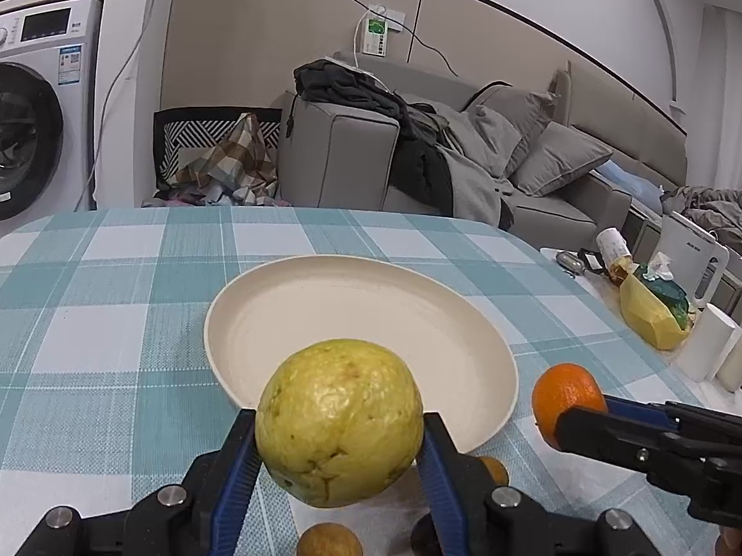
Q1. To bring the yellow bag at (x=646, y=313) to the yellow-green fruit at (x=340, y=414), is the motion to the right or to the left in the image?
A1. left

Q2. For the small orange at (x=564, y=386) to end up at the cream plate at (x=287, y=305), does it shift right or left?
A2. left

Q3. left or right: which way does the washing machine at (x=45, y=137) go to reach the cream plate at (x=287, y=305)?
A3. right

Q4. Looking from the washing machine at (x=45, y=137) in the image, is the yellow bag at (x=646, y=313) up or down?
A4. down

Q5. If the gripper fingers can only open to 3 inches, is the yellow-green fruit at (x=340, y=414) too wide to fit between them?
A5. no

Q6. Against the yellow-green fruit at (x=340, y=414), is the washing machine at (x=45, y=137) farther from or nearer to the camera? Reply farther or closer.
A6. farther

